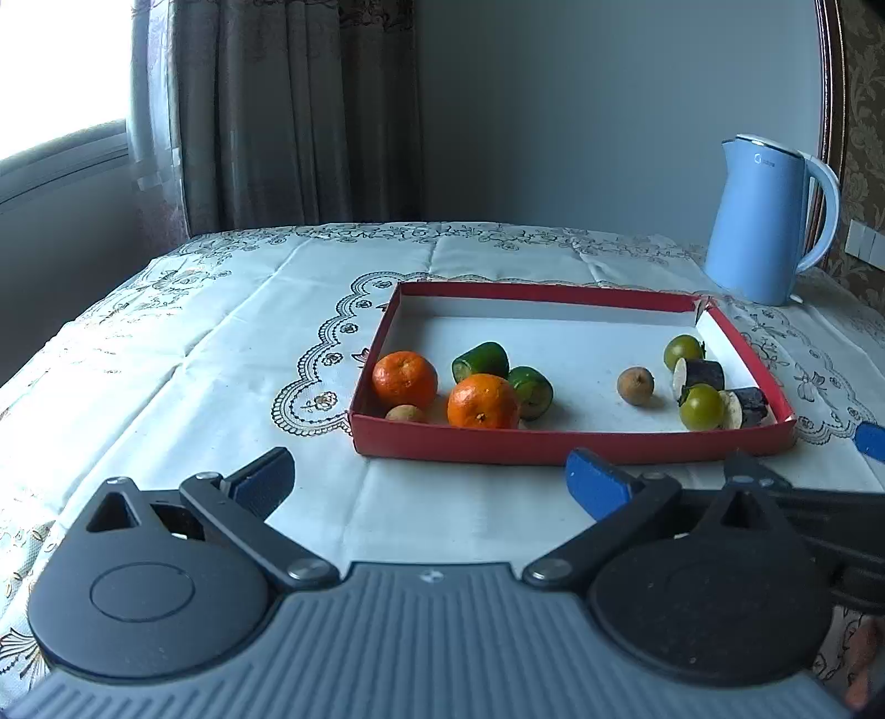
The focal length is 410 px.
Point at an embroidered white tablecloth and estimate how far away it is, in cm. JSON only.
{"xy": [194, 359], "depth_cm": 33.7}
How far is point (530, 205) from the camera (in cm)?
122.6
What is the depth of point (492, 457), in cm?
23.3
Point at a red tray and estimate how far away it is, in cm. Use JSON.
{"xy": [552, 446], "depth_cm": 22.3}
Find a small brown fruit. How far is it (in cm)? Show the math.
Location: (405, 413)
Edge pixels: (387, 413), (423, 413)
Size in the image = 423 - 387 = 36 px
True size ≈ 2.2 cm
Depth = focal length × true size / size in the image = 410 × 2.2 / 36 = 25.1 cm
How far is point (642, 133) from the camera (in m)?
0.960
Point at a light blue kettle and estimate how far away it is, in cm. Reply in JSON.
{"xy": [767, 227], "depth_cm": 40.3}
